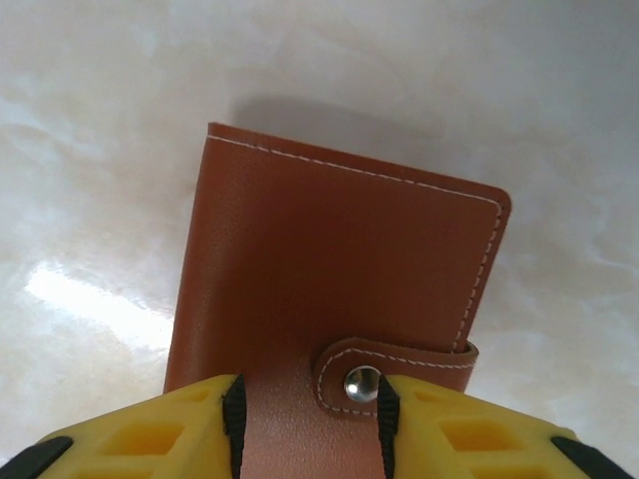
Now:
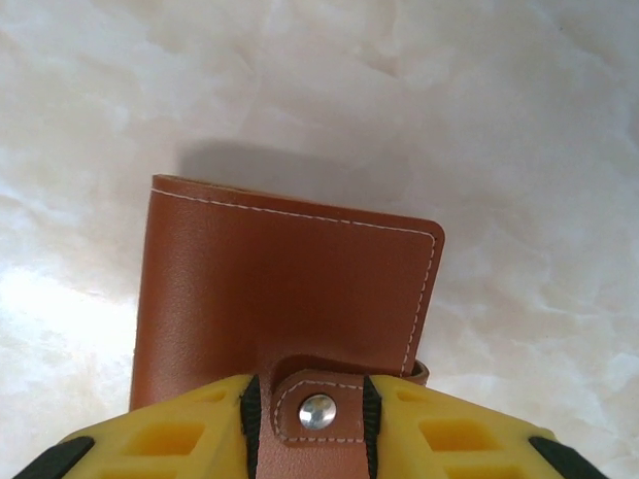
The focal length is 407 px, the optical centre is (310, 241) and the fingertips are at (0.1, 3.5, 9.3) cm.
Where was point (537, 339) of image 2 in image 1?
[589, 294]
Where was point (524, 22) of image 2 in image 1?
out of view
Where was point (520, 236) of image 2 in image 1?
[573, 179]
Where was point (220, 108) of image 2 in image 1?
[255, 34]
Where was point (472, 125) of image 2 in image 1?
[524, 53]
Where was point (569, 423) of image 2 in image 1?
[622, 390]
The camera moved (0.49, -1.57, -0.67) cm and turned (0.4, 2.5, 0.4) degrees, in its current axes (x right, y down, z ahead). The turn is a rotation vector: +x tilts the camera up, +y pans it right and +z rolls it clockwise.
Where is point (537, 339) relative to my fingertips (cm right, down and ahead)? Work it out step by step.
Same point in image 1: (589, 294)
Lens distortion: small
Corrected for the turn = (589, 294) rotated by (-0.4, -2.5, -0.4) degrees = (564, 294)
Parallax in y = 294 - 339 = -45 px
Pixels from centre = 294 - 241 = 53 px
Depth = (focal length * move down - pixels from centre * move ahead) / parallax = (407 * (-1.57) - 53 * (-0.67)) / (-45) = (-638.99 - (-35.51)) / (-45) = -603.48 / (-45) = 13.4 cm
Right of the camera = (x - centre x) * depth / focal length = (537 - 310) * 13.4 / 407 = 7.5 cm
Down from the camera = (y - centre y) * depth / focal length = (339 - 241) * 13.4 / 407 = 3.2 cm
Offset = (right, down, depth) - fingertips = (7.5, 3.2, 13.4) - (0.1, 3.5, 9.3) = (7.4, -0.3, 4.1) cm
Would closing now pinch that exact spot? no
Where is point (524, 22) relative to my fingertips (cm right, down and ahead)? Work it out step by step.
Same point in image 1: out of view, so can't triangulate
Depth by eye ~ 10.9 cm
Right of the camera ~ 5.8 cm
Down from the camera ~ -6.0 cm
Offset = (right, down, depth) - fingertips = (5.8, -6.0, 10.9) - (0.1, 3.5, 9.3) = (5.7, -9.5, 1.6) cm
Would closing now pinch that exact spot? no
